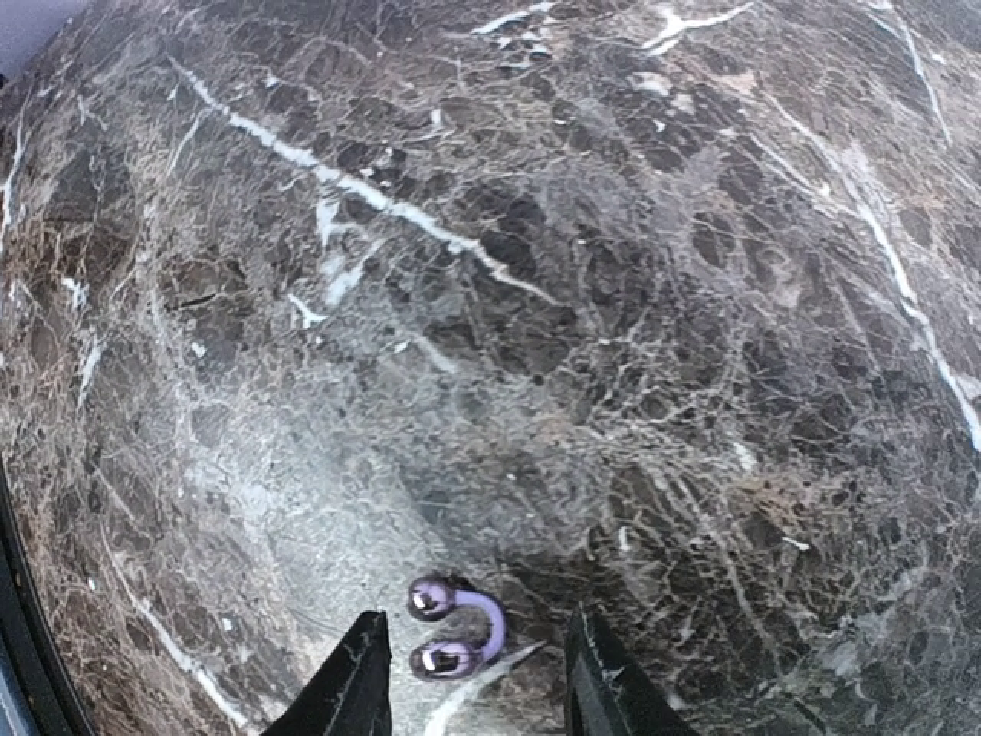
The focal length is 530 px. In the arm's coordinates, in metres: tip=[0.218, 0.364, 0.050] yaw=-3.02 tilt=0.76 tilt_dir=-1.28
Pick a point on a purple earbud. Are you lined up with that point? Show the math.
Purple earbud: pixel (437, 597)
Going straight down, the gripper lands at: (501, 607)
Offset right in the image ~ -0.018 m
Offset up in the image ~ 0.002 m
Image right, in the arm's axes = (cos(yaw), sin(yaw)) = (cos(-3.02), sin(-3.02)) = (-0.993, -0.121)
Image up, in the arm's axes = (-sin(yaw), cos(yaw)) = (0.121, -0.993)
Move = offset right * image right + offset up * image up = -0.018 * (-0.993, -0.121) + 0.002 * (0.121, -0.993) = (0.018, 0.000) m
Target = tip + move = (0.218, 0.364) + (0.018, 0.000) = (0.236, 0.364) m
Length of the move = sqrt(0.018**2 + 0.000**2) = 0.018 m
Lined up (within 0.02 m)? 0.018 < 0.02, so yes
